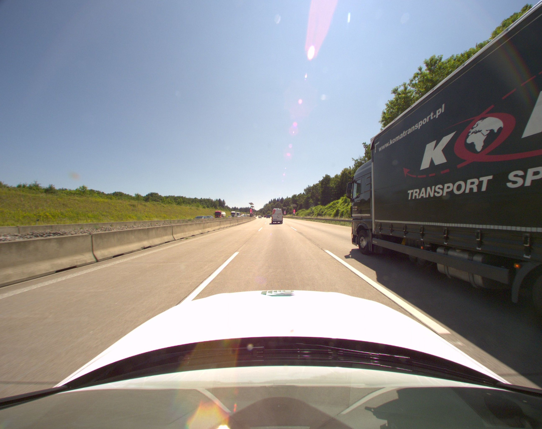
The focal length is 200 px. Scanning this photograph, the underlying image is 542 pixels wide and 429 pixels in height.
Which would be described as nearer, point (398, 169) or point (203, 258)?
point (398, 169)

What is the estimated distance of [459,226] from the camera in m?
3.54

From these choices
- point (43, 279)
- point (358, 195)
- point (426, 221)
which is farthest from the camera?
point (358, 195)

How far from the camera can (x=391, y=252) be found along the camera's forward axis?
19.1 feet

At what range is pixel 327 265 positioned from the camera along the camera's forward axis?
6.02 metres

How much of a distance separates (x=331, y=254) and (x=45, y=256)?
882 centimetres

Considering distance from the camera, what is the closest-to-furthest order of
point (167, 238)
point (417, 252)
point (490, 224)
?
point (490, 224) → point (417, 252) → point (167, 238)

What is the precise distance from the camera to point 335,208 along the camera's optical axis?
1883 inches

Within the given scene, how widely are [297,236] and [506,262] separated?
11742mm

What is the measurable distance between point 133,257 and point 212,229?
13.6 m

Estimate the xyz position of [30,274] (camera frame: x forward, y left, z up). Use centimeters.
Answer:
(527, 634, -158)

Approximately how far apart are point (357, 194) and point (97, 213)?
4403cm

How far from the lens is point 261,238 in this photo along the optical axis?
13317 mm

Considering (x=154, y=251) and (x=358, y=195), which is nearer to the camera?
(x=358, y=195)

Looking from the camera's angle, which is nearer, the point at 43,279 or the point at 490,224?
the point at 490,224

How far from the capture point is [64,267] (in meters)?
6.11

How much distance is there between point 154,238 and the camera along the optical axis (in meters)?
11.1

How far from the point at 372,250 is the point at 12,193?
44.2 metres

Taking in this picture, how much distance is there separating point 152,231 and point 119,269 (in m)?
5.23

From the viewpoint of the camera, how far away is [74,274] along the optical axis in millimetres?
5709

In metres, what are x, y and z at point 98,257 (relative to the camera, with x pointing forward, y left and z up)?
(7.29, 6.34, -1.55)

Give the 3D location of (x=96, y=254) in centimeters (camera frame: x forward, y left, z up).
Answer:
(728, 641, -145)

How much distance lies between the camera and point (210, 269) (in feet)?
19.3
